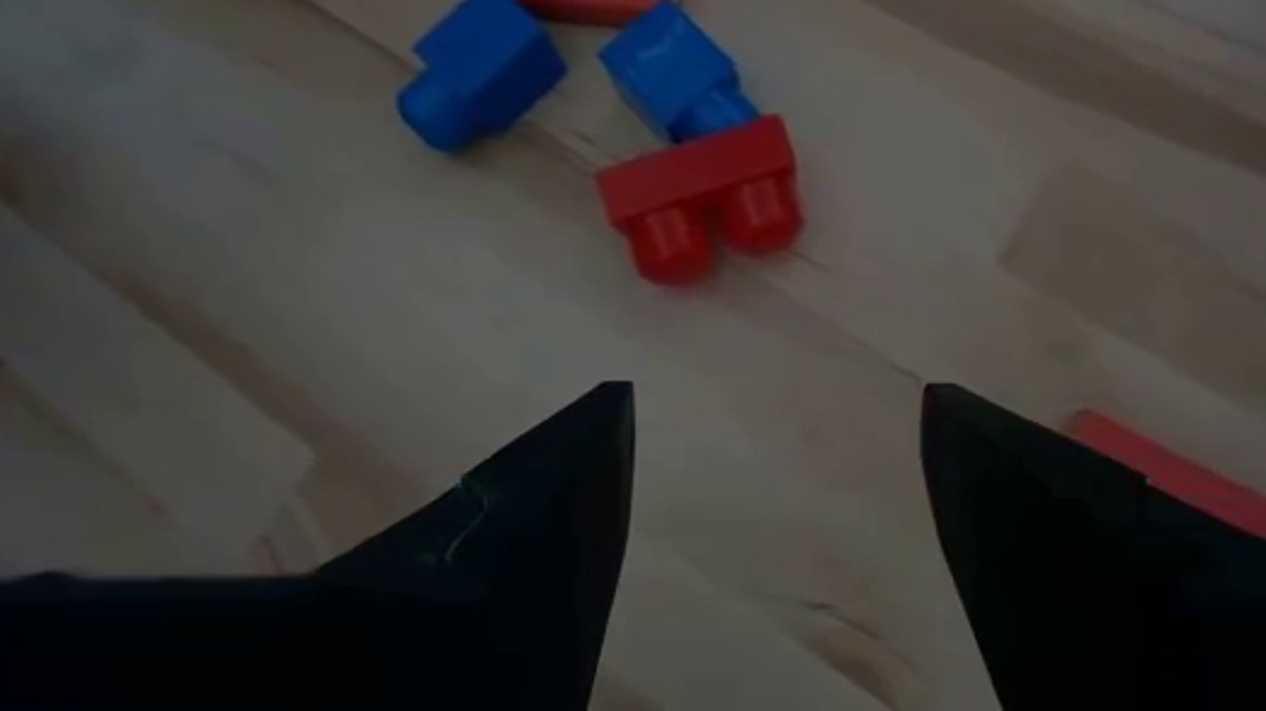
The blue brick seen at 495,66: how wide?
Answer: 58 millimeters.
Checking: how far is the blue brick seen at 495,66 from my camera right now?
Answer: 275 millimeters.
